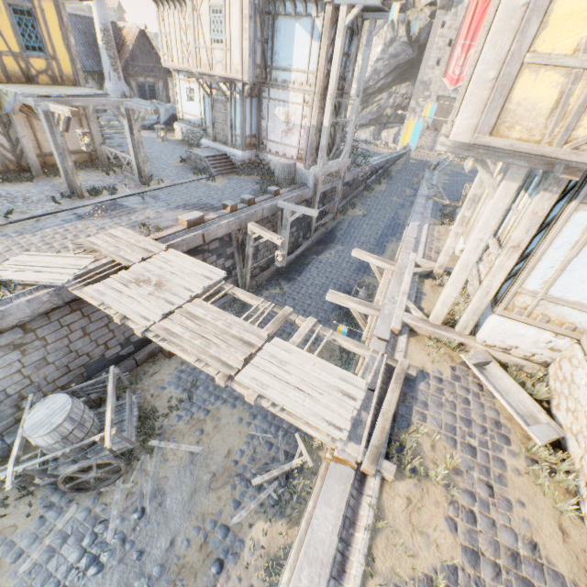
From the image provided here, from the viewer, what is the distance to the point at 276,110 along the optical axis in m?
14.2

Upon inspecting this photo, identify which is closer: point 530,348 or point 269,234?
point 530,348

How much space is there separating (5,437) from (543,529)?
1050 cm

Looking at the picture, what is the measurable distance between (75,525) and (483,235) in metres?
9.96

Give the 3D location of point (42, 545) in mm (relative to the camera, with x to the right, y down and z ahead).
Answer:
(-4898, 4916, 5730)

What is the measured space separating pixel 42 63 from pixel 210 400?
46.1 feet

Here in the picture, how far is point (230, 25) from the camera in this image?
40.9ft

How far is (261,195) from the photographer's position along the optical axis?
13148 millimetres

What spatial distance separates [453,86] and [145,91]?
1396 inches

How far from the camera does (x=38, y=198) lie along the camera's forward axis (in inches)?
413

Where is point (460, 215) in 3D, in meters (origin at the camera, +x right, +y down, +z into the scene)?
(4.50, -2.08, 7.89)

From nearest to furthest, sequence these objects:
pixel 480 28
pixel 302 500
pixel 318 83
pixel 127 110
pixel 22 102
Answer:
pixel 302 500 < pixel 22 102 < pixel 127 110 < pixel 318 83 < pixel 480 28

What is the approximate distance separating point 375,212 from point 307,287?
859 centimetres

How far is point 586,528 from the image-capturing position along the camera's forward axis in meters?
4.06

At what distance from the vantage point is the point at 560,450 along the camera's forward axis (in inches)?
185

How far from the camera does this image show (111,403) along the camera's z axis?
6160 mm

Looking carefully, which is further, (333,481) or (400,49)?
(400,49)

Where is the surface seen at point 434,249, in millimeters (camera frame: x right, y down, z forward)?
(5119, -1617, 10672)

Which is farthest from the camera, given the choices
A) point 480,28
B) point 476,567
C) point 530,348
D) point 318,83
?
point 480,28

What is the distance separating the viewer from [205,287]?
23.2 feet

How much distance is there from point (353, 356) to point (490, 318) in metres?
5.05

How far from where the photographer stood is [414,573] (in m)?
3.50

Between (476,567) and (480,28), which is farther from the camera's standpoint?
(480,28)
